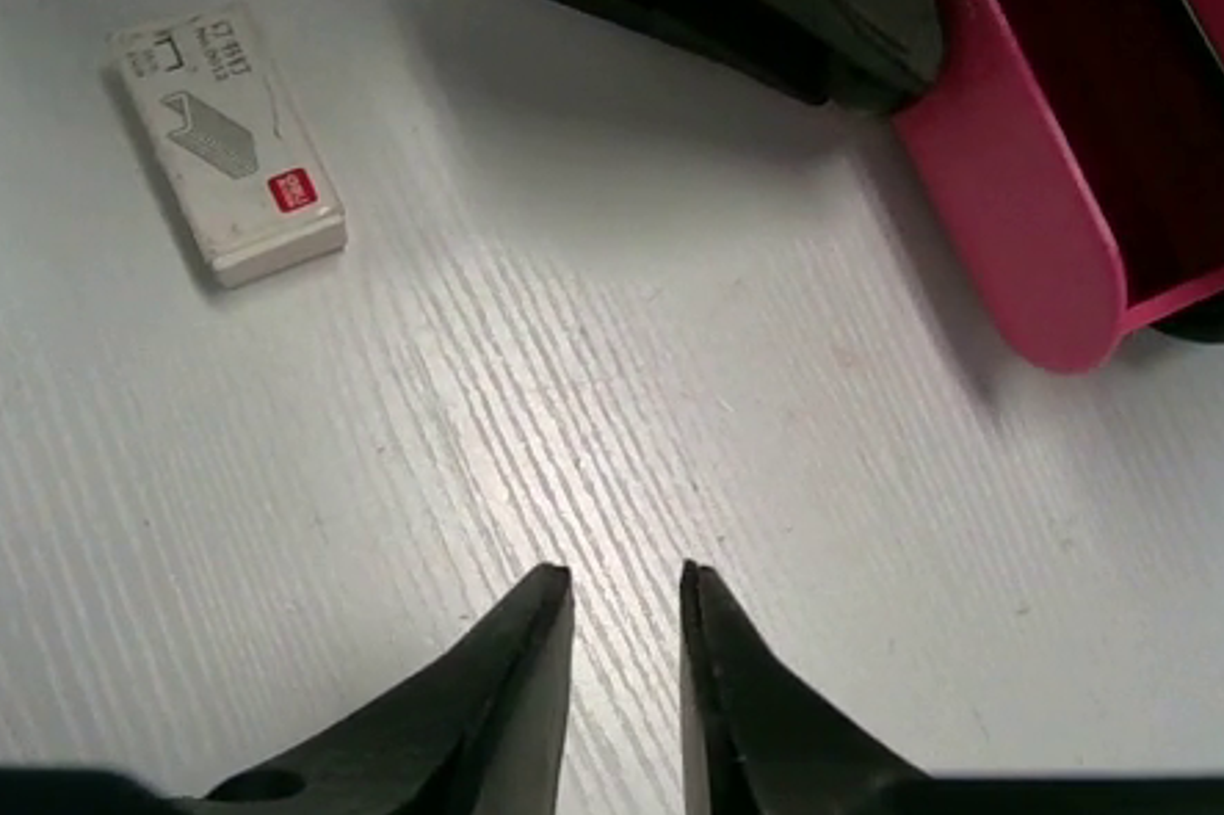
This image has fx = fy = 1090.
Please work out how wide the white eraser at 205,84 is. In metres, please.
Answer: 0.030m
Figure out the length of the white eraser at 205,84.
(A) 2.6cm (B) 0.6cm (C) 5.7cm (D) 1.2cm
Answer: (C)
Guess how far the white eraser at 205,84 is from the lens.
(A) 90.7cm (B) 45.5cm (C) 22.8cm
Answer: (C)
